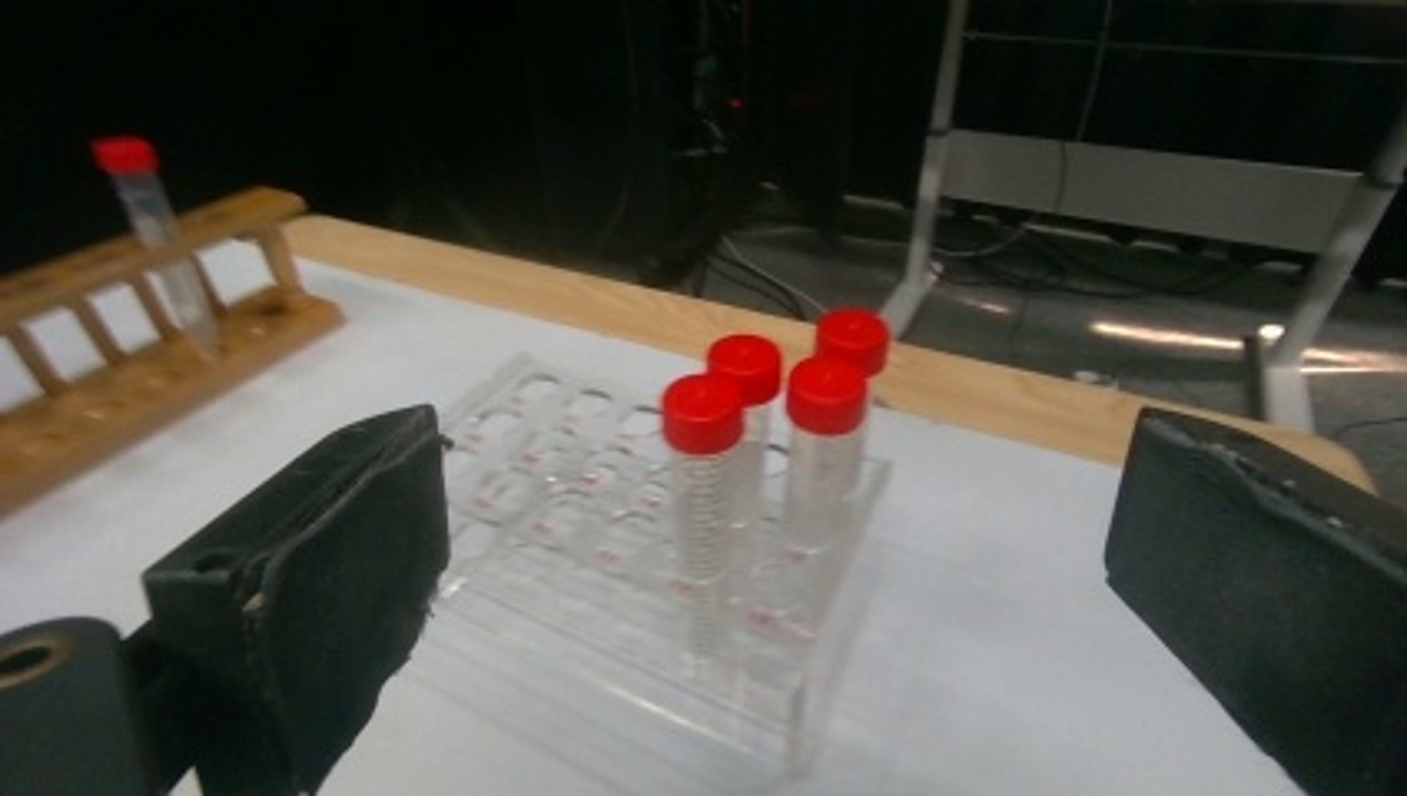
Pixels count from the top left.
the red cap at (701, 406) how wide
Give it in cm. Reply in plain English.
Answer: The red cap at (701, 406) is roughly 1.9 cm across.
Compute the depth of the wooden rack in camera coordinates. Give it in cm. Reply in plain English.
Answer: The picture puts the wooden rack at a depth of 36.8 cm.
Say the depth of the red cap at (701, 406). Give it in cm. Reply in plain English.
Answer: Seen from the camera, the red cap at (701, 406) lies at a depth of 17.4 cm.
